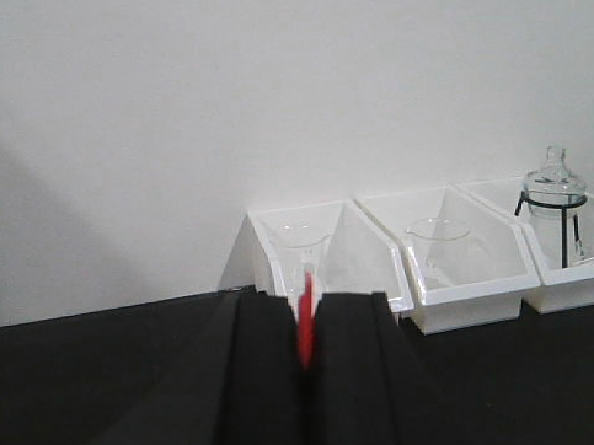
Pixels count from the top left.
Looking through the camera, the point at (405,140) is about 87.4 centimetres away.
The depth of the point at (533,82) is 89.2 centimetres.
Looking through the camera, the point at (565,113) is about 92.4 centimetres away.
From the lens, the point at (520,10) is about 84.7 centimetres away.
The point at (65,342) lies at roughly 76.9 centimetres from the camera.
From the viewpoint of this photo, the point at (524,263) is 73.1 centimetres away.
Along the camera's viewing axis, the point at (349,84) is 82.5 centimetres out.
